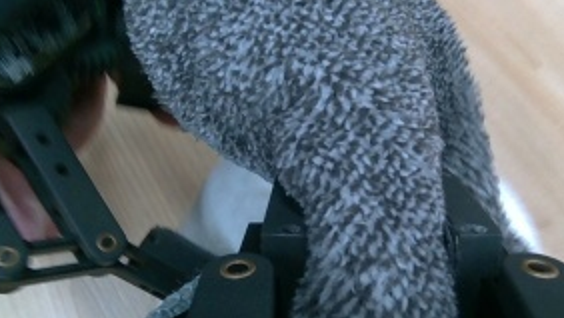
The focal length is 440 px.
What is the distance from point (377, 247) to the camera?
7.0 centimetres

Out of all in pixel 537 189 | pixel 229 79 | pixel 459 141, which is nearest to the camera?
pixel 229 79

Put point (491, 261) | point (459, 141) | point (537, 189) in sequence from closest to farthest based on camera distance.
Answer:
point (491, 261)
point (459, 141)
point (537, 189)

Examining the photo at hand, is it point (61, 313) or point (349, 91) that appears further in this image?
point (61, 313)

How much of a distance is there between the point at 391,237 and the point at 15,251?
0.101 meters

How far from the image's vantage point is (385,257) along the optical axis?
0.069 meters

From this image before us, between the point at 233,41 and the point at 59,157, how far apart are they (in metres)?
0.064

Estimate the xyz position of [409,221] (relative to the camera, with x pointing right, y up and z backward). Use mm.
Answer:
(22, -11, -72)

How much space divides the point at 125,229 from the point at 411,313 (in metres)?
0.210

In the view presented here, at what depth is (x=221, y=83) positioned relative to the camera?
9.5 cm

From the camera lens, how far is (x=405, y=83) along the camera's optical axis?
0.086m

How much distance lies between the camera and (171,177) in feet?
0.832

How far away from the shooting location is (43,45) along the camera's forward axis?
0.430 ft

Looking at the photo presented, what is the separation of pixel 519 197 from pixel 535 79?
0.239 feet

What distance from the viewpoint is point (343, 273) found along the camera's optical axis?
0.227ft

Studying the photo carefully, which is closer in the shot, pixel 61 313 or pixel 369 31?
pixel 369 31

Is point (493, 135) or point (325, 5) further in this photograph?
point (493, 135)

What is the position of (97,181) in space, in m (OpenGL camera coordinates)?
(-0.105, -0.013, -0.260)

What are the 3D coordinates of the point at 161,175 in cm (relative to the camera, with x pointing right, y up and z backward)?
(-6.8, -0.9, -25.5)

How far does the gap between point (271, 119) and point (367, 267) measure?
0.122 feet

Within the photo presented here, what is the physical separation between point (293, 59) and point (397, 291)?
0.049m

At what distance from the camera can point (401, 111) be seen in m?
0.082

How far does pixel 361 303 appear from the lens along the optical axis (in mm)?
66
